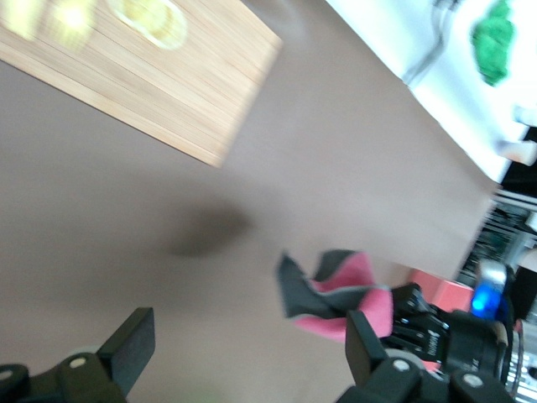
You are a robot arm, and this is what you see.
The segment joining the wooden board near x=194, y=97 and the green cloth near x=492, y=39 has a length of 0.82 m.
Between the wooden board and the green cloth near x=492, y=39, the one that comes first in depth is the wooden board.
